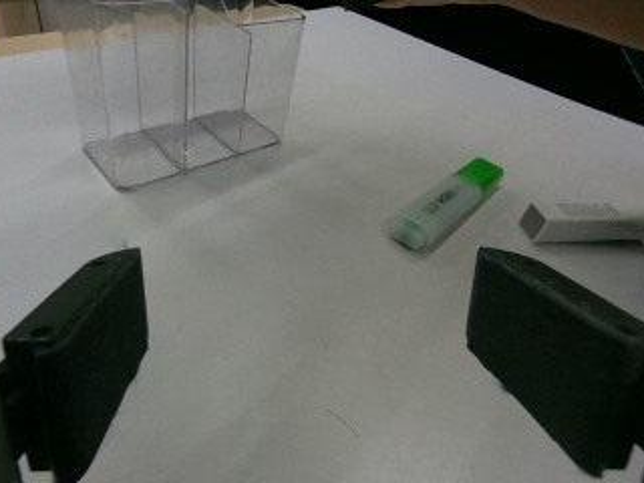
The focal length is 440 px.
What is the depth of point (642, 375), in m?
0.063
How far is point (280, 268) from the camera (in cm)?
22.3
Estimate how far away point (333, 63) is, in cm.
45.6
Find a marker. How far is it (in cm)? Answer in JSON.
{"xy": [431, 216], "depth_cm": 25.0}
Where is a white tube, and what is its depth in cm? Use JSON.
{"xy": [554, 222], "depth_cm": 25.6}
